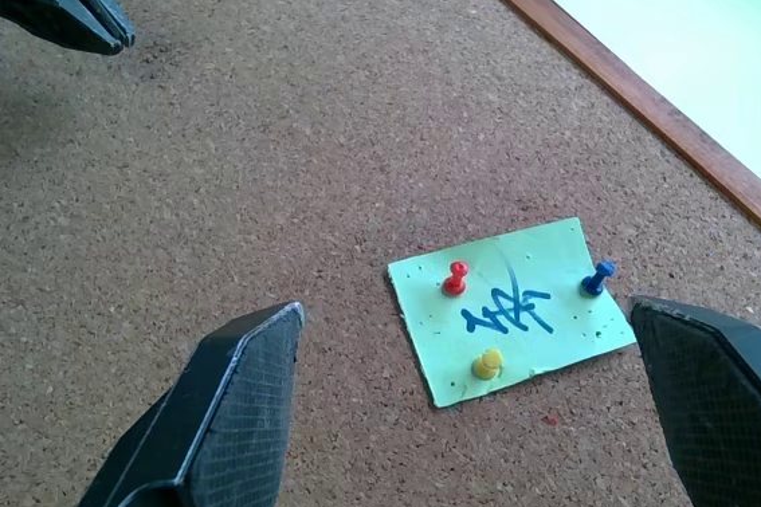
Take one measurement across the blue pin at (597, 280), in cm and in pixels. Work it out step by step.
True span: about 1.4 cm
Edges: (586, 293), (613, 263)
Apparent span = sqrt((613 - 586)^2 + (293 - 263)^2) = 40 px
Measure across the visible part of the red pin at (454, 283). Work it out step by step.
True span: about 1.2 cm
Edges: (450, 295), (463, 263)
Apparent span = sqrt((463 - 450)^2 + (295 - 263)^2) = 35 px
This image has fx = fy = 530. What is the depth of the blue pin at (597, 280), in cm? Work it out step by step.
Distance from the camera = focal length * true span / apparent span = 530 * 1.4 / 40 = 18.6 cm
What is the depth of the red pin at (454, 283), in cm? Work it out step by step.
Distance from the camera = focal length * true span / apparent span = 530 * 1.2 / 35 = 18.2 cm
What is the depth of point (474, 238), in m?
0.197
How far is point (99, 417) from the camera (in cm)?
15.7
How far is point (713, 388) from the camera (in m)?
0.075
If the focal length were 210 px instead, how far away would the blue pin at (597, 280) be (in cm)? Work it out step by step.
Distance from the camera = focal length * true span / apparent span = 210 * 1.4 / 40 = 7.3 cm
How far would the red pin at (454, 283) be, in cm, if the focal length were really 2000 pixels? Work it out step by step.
Distance from the camera = focal length * true span / apparent span = 2000 * 1.2 / 35 = 68.6 cm
